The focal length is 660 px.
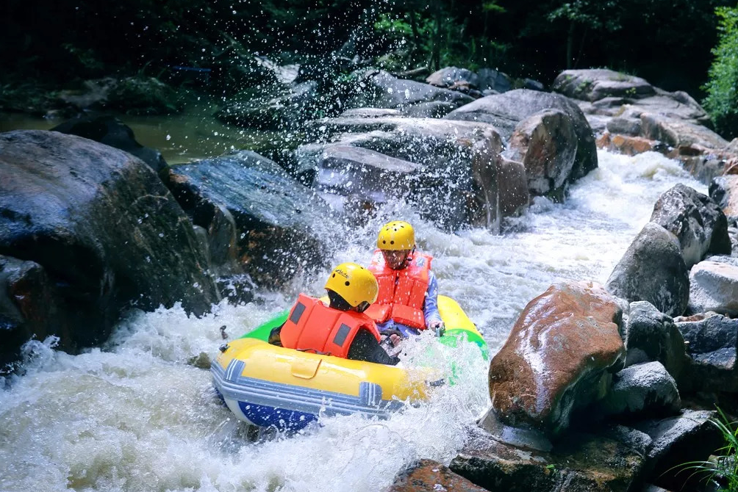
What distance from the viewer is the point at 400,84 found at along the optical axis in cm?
1422

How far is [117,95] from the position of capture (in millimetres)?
14937

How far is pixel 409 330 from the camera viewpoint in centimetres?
506

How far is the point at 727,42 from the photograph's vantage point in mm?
14420

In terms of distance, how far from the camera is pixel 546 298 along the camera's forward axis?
4.11 metres

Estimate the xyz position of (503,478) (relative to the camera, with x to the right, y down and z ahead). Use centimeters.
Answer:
(66, 114, 321)

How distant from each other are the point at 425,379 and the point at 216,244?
10.7 ft

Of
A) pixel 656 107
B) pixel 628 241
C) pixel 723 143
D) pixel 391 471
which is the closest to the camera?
pixel 391 471

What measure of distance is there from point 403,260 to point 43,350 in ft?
8.87

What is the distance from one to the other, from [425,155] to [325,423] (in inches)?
231

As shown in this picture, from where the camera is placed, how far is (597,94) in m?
17.5

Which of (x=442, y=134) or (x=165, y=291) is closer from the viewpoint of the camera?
(x=165, y=291)

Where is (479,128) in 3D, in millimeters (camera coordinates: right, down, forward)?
(1717, -1820, 10212)

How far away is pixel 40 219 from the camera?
4653 millimetres

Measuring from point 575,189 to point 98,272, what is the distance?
30.8 feet

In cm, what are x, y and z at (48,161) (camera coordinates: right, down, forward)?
(-262, -69, 538)

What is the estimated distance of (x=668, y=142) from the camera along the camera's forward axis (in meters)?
14.1

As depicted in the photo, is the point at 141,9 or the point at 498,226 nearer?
the point at 498,226

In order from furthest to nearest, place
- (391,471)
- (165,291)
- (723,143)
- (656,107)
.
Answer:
1. (656,107)
2. (723,143)
3. (165,291)
4. (391,471)

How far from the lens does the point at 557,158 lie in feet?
37.3

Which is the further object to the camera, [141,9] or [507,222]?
[141,9]

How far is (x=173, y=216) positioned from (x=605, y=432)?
13.7 ft

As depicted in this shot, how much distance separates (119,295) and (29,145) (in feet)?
4.81
